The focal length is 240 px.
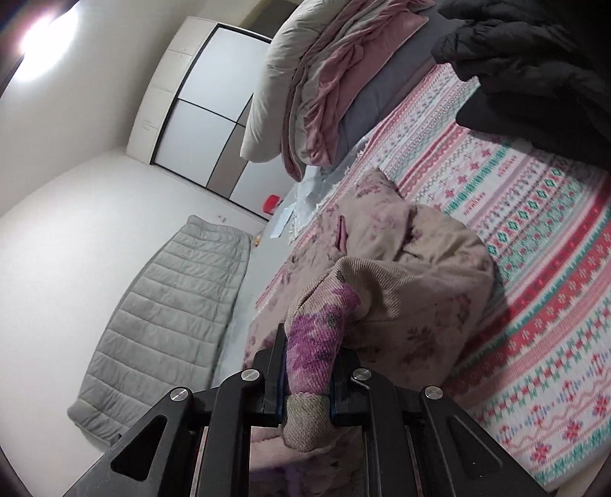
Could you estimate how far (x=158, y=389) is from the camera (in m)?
0.768

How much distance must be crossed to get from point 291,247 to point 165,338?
781 mm

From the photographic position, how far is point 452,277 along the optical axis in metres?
0.160

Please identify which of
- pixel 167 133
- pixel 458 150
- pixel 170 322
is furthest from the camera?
pixel 167 133

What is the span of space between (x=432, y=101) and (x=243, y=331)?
1.049 m

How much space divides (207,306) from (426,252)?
4.099 feet

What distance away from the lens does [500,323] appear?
0.154 meters

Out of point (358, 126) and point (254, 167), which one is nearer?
point (358, 126)

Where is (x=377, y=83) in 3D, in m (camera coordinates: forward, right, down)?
(0.563, 0.231, -0.592)

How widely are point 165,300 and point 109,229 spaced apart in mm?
948

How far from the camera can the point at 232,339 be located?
1.058 metres

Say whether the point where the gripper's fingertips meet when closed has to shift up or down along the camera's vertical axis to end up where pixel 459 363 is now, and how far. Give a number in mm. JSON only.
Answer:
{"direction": "down", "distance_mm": 55}

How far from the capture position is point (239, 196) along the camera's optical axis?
8.099ft

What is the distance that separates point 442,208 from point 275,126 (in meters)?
0.658

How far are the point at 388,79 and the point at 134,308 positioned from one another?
5.019 ft

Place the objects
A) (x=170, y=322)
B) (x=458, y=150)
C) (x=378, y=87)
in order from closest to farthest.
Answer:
(x=458, y=150) → (x=378, y=87) → (x=170, y=322)

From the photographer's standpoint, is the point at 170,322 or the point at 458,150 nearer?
the point at 458,150

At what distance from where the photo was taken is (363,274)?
0.382 feet

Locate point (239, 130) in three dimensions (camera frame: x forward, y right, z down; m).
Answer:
(2.015, -0.677, -1.366)

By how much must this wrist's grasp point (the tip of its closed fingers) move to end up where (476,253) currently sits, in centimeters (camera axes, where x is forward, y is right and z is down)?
(5.2, 16.1, -4.9)

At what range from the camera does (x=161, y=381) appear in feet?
2.646

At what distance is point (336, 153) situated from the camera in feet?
2.460

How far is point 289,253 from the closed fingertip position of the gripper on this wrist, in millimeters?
785

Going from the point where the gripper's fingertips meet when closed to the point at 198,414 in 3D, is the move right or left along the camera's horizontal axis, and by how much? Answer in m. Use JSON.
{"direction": "left", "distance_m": 0.038}

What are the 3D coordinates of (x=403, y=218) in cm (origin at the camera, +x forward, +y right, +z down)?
(28.8, 12.8, -6.4)

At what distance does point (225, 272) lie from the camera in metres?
1.514

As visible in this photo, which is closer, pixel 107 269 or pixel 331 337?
pixel 331 337
